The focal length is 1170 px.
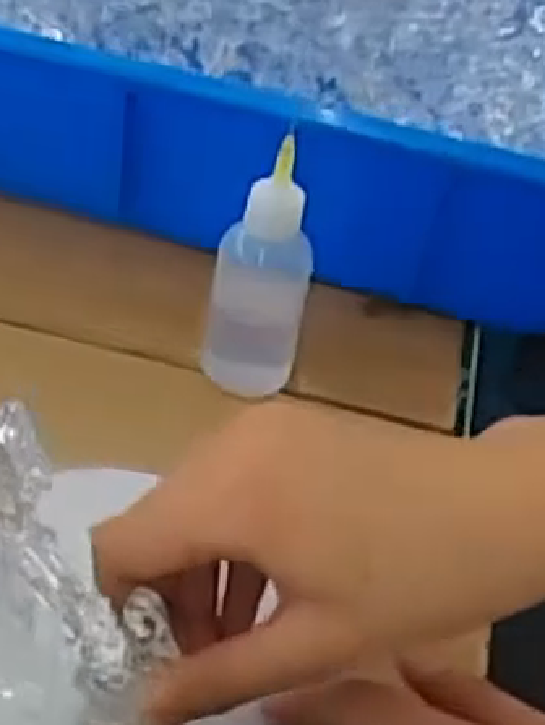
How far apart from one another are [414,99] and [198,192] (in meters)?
0.124

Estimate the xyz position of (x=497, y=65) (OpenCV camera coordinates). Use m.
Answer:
(0.098, -0.130, 0.520)

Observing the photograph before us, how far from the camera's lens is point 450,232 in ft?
1.522

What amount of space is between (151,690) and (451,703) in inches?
3.50

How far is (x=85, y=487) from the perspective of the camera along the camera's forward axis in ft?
1.328

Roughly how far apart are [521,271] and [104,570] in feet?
0.784

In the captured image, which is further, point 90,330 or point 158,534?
point 90,330

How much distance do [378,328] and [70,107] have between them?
0.521ft

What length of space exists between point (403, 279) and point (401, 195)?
0.047 meters

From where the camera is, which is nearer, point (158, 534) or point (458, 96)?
point (158, 534)

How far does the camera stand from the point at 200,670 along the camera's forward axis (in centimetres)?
30.7

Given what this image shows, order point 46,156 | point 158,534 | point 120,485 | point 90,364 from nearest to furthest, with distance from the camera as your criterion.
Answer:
point 158,534 → point 120,485 → point 90,364 → point 46,156

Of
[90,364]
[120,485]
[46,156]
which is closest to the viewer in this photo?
[120,485]

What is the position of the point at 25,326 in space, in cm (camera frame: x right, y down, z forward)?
(-10.0, -1.5, 46.7)

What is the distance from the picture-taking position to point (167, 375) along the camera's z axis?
45.5 centimetres

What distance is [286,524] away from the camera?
293mm

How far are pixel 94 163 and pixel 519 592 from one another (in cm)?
27.5

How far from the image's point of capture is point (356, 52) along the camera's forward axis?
1.844ft

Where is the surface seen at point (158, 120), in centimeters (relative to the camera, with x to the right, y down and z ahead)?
(-4.6, -9.6, 46.1)

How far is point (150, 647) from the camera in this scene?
31.6 cm

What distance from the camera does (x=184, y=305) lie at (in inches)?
19.03

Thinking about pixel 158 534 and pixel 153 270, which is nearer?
pixel 158 534

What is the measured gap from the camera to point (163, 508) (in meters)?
0.302
